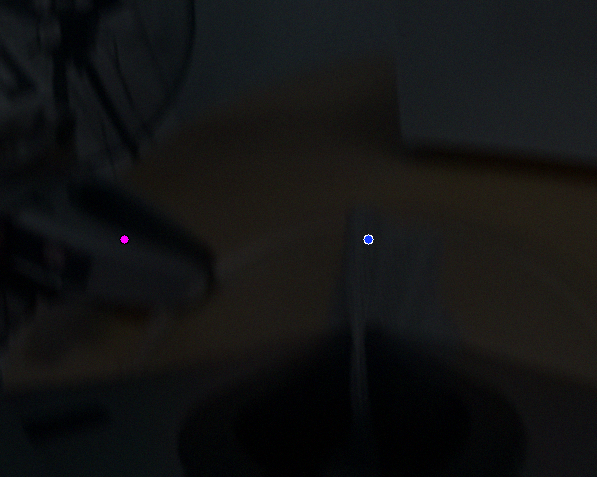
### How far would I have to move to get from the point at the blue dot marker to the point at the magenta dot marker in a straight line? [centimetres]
About 12.0 centimeters

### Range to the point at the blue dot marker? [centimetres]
About 12.5 centimeters

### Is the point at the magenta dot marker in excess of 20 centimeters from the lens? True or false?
False

